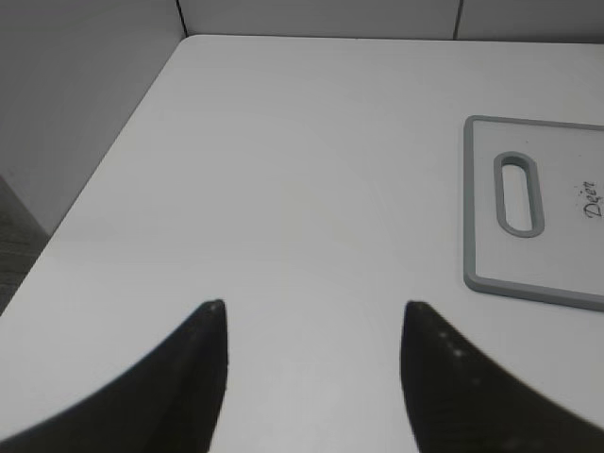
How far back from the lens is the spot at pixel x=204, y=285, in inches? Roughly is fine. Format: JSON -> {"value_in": 16}
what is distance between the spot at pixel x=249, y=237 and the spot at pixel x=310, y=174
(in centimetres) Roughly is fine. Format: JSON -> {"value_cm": 10}
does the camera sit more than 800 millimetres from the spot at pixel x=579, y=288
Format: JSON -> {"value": false}
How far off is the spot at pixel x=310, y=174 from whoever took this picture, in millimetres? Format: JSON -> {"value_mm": 500}
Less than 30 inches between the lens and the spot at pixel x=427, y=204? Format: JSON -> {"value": true}
